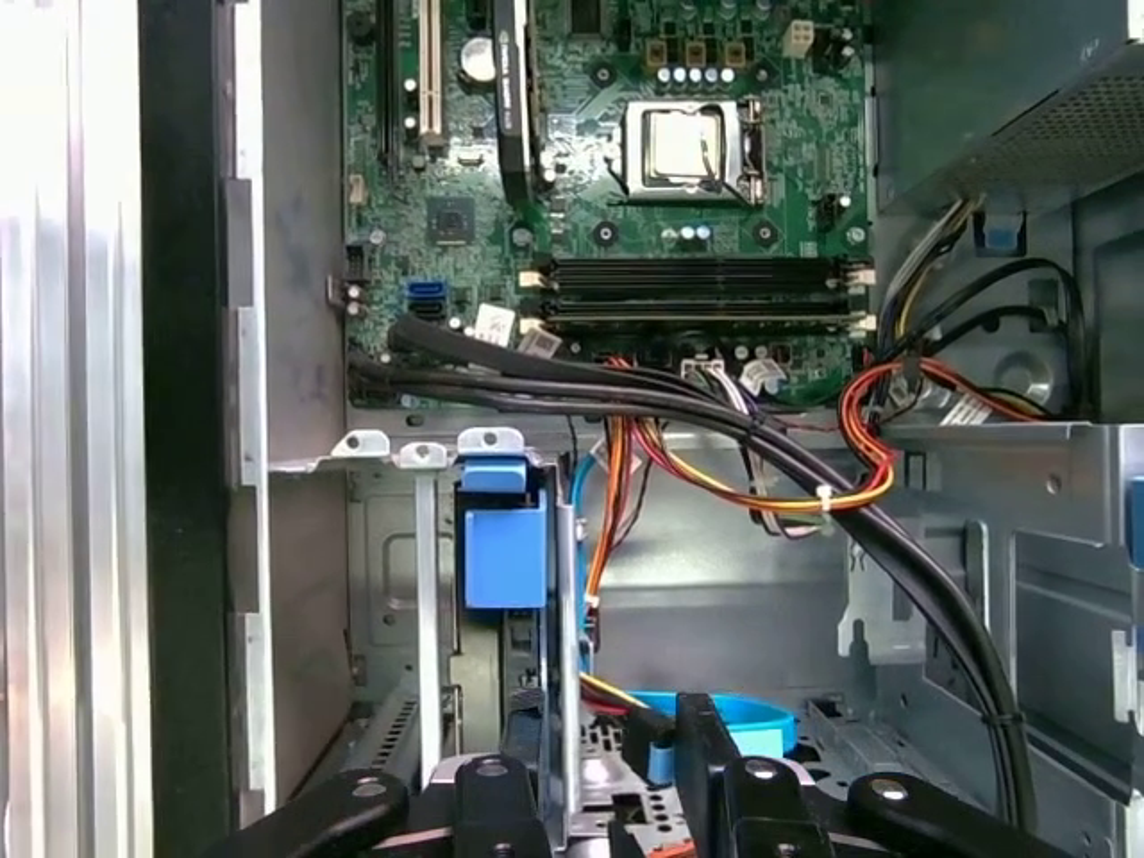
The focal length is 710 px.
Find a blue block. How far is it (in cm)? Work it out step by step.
Location: (506, 540)
Endpoints: (506, 510), (506, 608)
Size in the image = 608 - 510 = 98 px
Physical size ≈ 2.6 cm
Distance = focal length * physical size / size in the image = 710 * 2.6 / 98 = 18.8 cm
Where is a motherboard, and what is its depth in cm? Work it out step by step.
Location: (590, 179)
Endpoints: (345, 201), (866, 201)
Size in the image = 866 - 345 = 521 px
Physical size ≈ 24.2 cm
Distance = focal length * physical size / size in the image = 710 * 24.2 / 521 = 33.0 cm
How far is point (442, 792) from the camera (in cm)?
10.8
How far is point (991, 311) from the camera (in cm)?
34.0
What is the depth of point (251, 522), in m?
0.17
